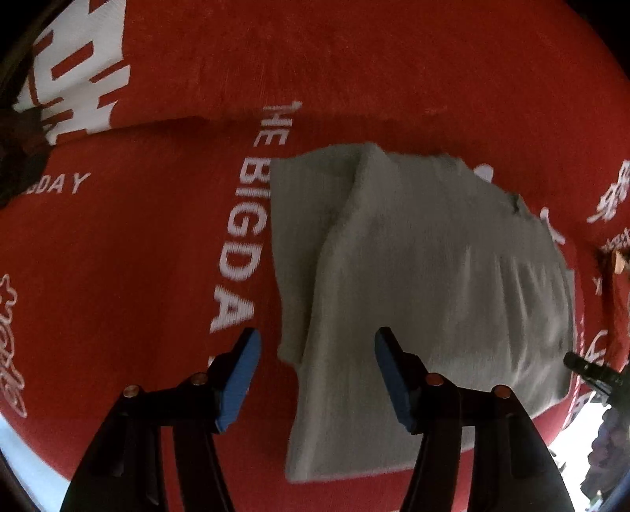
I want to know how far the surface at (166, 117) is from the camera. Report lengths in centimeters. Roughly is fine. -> Roughly 16 cm.
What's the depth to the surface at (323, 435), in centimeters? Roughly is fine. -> Roughly 14 cm.
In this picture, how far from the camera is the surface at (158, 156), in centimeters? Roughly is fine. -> Roughly 19 cm.
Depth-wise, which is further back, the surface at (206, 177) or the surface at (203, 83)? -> The surface at (206, 177).
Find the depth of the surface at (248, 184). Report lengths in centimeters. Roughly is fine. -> Roughly 20 cm.
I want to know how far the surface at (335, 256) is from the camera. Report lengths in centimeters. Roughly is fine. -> Roughly 17 cm.
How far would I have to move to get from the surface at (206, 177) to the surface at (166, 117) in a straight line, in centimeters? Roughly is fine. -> Roughly 8 cm.
